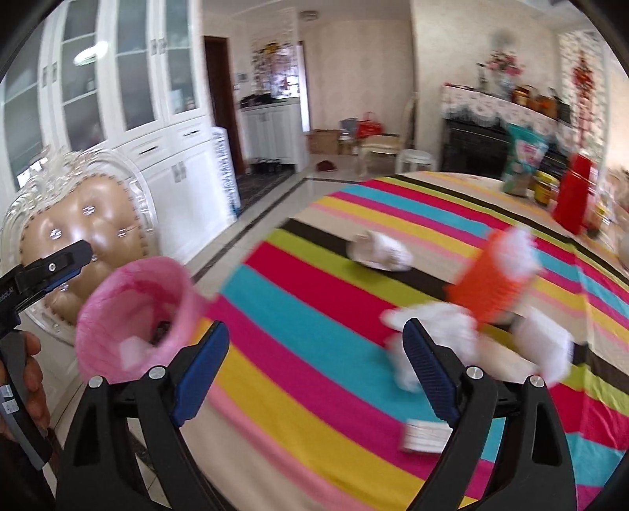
Work out which of the pink bin located at (134, 318) and the striped tablecloth located at (315, 354) is closer to the camera. Reply in plain English. Answer: The striped tablecloth, I think.
What's farther from the viewpoint: the separate wad located at (379, 256) or the point located at (427, 431)? Reply in plain English. Answer: The separate wad lies farther out.
Which is farther away in this picture, pixel (191, 394) or pixel (183, 213)? Reply in plain English. Answer: Pixel (183, 213) is the farther one.
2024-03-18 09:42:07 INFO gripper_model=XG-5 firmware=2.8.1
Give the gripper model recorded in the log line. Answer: The gripper model is XG-5.
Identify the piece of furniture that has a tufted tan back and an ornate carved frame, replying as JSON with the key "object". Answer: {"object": "chair"}
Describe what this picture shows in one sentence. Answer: A gripper is held in front of a table with a colourful cloth and scattered litter, in a home with white cabinets and a tufted chair.
